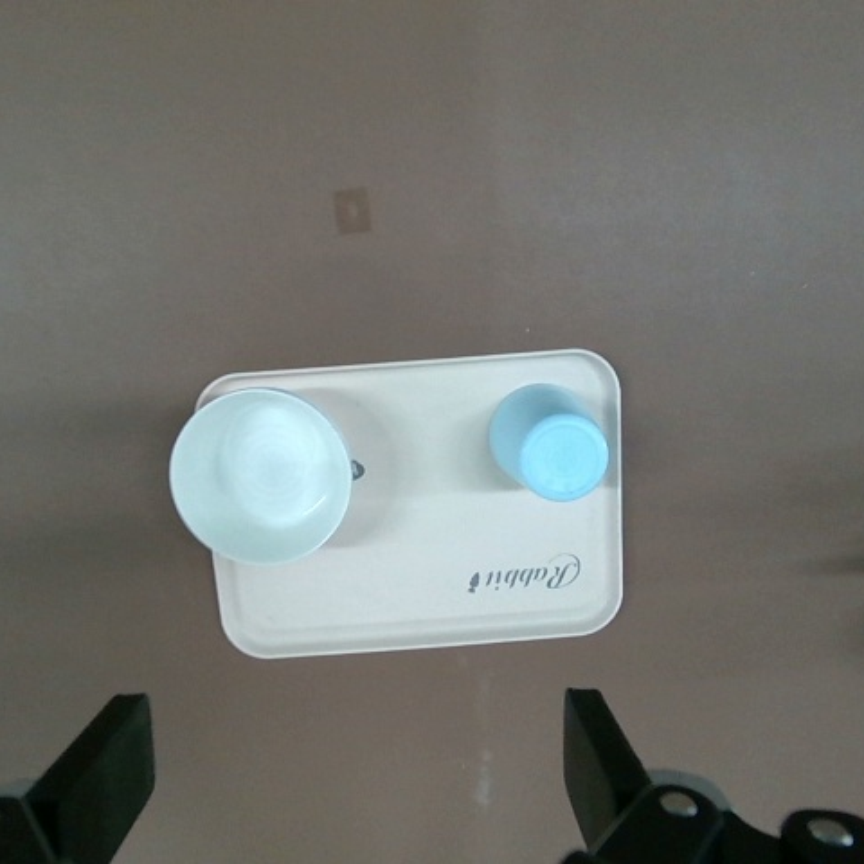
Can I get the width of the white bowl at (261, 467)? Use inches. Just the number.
4.7
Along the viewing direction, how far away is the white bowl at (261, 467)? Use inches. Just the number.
19.7
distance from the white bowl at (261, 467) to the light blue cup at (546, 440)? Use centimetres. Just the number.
20.4
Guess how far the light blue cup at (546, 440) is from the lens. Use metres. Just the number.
0.426
